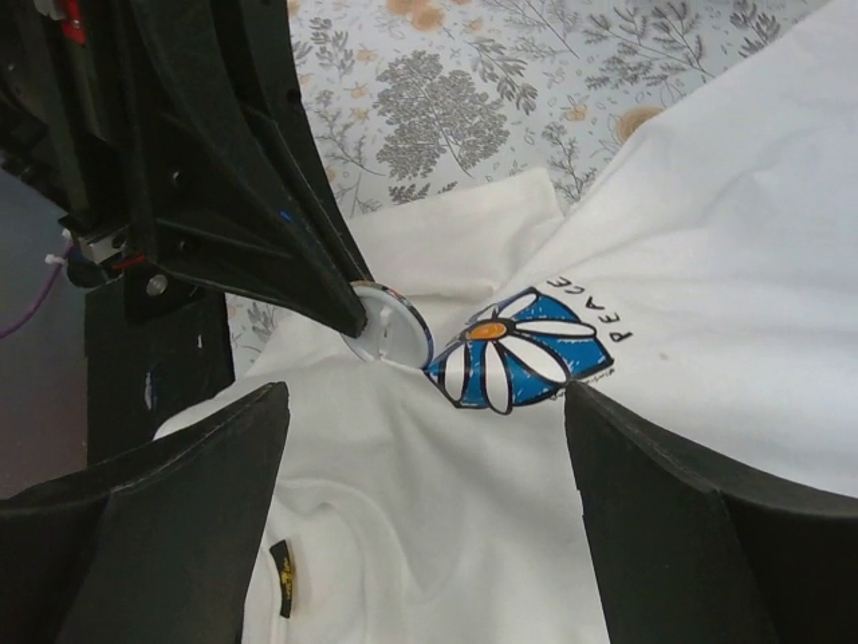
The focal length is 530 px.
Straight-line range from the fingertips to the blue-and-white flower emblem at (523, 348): 7 cm.
